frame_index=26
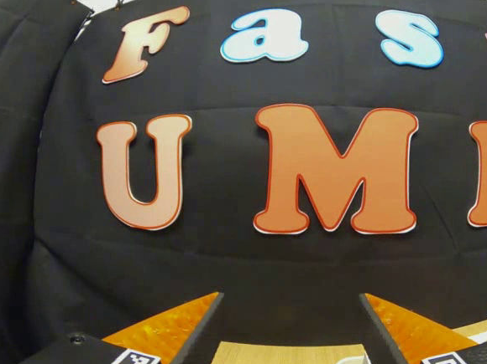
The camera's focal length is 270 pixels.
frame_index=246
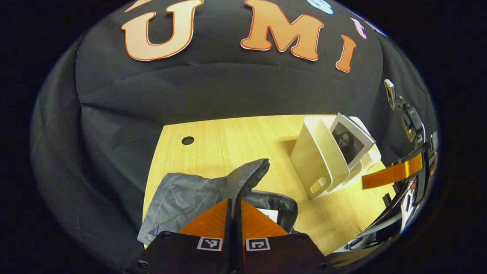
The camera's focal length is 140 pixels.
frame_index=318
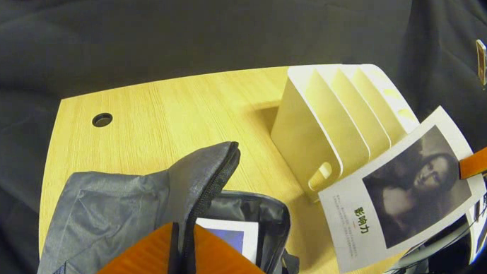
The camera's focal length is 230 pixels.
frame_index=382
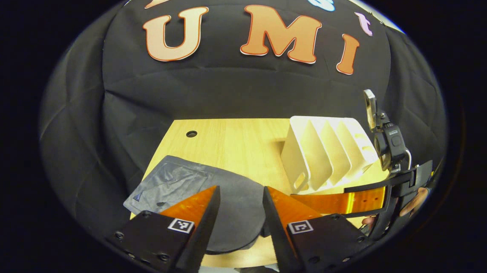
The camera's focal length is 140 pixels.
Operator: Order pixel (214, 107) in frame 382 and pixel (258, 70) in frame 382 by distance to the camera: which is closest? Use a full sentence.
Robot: Comparing pixel (214, 107) in frame 382 with pixel (258, 70) in frame 382, the nearer to the camera is pixel (258, 70) in frame 382.
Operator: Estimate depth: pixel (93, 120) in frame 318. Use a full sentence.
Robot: The z-distance from the camera to pixel (93, 120) in frame 318 is 50.3 cm.
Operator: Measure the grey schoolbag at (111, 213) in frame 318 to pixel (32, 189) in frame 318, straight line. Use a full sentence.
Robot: The straight-line distance between the grey schoolbag at (111, 213) in frame 318 and pixel (32, 189) in frame 318 is 68.8 cm.
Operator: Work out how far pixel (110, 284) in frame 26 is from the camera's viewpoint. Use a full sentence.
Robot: The range from the camera to pixel (110, 284) in frame 26 is 64.9 cm.
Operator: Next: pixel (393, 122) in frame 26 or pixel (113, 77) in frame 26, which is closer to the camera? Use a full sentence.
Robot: Measured from the camera, the closer of pixel (393, 122) in frame 26 and pixel (113, 77) in frame 26 is pixel (393, 122) in frame 26.
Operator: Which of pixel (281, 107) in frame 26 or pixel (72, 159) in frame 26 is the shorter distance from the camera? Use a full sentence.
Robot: Between pixel (72, 159) in frame 26 and pixel (281, 107) in frame 26, the nearer to the camera turns out to be pixel (281, 107) in frame 26.
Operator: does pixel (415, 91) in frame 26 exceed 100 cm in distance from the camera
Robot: no
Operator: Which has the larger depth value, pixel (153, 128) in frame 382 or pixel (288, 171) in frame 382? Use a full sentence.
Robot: From the camera's viewpoint, the farther of pixel (153, 128) in frame 382 and pixel (288, 171) in frame 382 is pixel (153, 128) in frame 382.
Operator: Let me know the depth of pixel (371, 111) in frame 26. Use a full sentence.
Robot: From where the picture was taken, pixel (371, 111) in frame 26 is about 46.9 cm away.
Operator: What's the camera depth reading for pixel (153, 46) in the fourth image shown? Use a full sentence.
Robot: Along the camera's viewing axis, pixel (153, 46) in the fourth image shown is 38.6 cm out.
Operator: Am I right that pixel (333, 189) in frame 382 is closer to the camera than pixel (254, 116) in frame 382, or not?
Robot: yes
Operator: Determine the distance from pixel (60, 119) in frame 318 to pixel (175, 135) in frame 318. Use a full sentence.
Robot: Measured point to point, pixel (60, 119) in frame 318 and pixel (175, 135) in frame 318 are 34.7 cm apart.
